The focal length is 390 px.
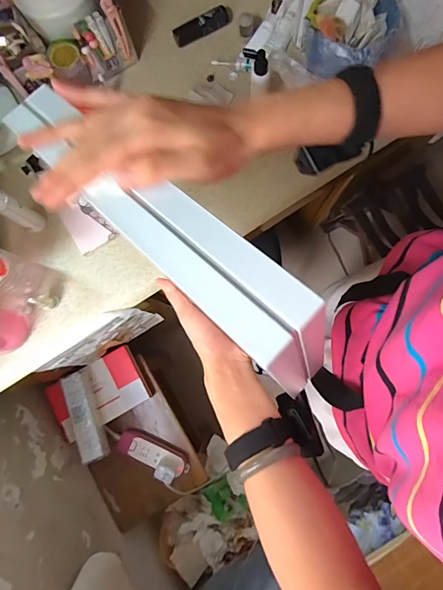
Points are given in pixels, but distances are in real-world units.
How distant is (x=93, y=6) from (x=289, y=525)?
2.440 feet

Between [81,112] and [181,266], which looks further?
[81,112]

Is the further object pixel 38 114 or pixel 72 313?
pixel 72 313

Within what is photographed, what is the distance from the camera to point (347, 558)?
13.36 inches

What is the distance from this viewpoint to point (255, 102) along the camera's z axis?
11.79 inches

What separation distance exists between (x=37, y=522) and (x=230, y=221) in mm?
626

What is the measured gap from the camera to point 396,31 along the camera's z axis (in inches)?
20.29

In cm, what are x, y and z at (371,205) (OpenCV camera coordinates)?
(45.4, -27.5, 113.6)

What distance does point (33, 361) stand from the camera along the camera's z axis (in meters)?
0.65

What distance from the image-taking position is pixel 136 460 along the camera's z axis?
95.0cm

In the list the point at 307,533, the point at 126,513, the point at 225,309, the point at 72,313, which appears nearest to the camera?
the point at 225,309

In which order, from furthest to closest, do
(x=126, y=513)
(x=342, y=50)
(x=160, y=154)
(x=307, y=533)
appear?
1. (x=126, y=513)
2. (x=342, y=50)
3. (x=307, y=533)
4. (x=160, y=154)

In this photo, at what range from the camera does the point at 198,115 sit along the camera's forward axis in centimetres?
27.4

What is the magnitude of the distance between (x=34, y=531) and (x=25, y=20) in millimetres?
840

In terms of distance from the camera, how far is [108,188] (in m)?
0.28

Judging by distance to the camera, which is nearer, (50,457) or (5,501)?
(5,501)

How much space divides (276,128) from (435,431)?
0.791 feet

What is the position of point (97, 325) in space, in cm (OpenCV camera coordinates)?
(-20.5, 4.7, 65.3)

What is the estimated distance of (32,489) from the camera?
76.1cm

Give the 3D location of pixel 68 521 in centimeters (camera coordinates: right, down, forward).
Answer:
(-29.8, 43.8, 80.7)

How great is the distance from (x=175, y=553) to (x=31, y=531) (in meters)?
0.51

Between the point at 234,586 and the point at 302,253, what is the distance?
3.027 ft

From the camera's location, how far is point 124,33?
1.978ft
